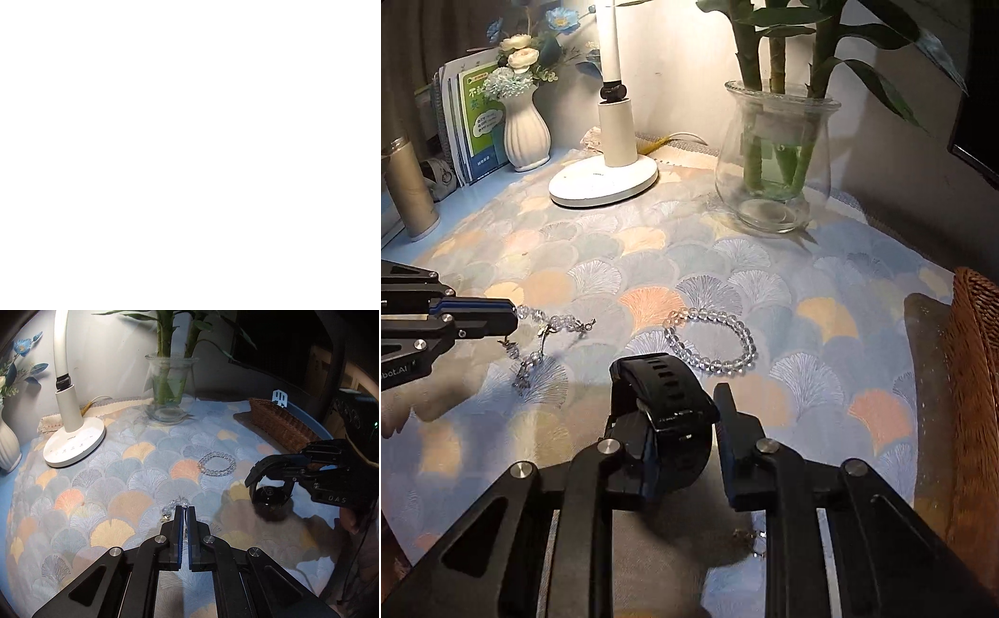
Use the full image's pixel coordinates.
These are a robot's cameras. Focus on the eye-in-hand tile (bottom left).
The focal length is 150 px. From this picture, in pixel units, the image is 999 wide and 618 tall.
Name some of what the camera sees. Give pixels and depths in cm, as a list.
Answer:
- patterned cloth [133, 476]: 21.0 cm

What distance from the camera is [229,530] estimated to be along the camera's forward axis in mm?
170

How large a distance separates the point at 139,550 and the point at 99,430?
10.82 inches

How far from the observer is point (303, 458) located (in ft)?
0.468

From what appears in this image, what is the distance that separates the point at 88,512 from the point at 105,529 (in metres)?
0.037

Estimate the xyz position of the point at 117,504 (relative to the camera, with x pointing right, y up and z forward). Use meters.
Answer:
(-0.091, -0.044, 0.175)

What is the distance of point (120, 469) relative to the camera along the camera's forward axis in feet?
0.707

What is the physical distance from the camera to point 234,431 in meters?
0.334

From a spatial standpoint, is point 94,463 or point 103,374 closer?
point 94,463

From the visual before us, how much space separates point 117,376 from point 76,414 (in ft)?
0.508

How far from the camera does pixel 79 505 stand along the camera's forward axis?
0.528 feet

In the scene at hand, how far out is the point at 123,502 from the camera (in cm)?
17.9

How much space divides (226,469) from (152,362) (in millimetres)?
248

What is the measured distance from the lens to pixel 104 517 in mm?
159

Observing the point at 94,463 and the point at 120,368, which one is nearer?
the point at 94,463

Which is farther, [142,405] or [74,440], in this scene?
[142,405]

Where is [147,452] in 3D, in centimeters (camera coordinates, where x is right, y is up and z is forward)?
(-6.9, 3.4, 24.8)

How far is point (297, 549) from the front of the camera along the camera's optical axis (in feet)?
0.482
